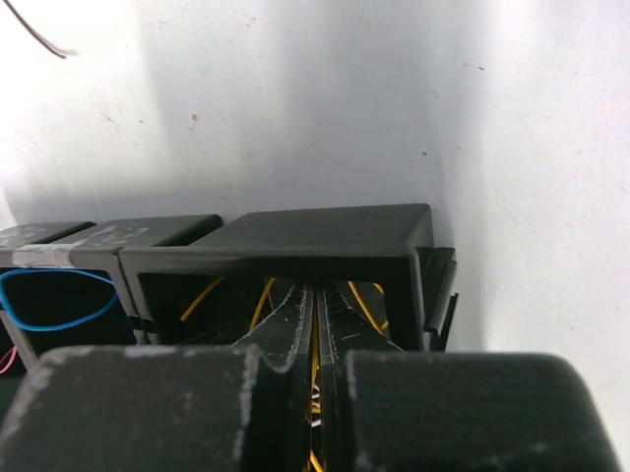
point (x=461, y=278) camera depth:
181 millimeters
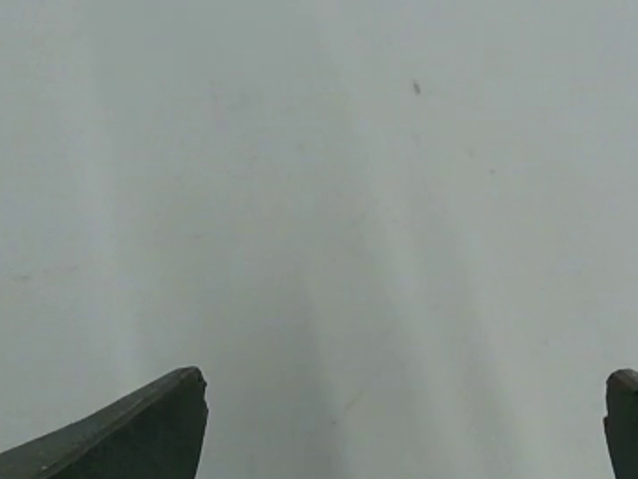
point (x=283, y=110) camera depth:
358 millimeters
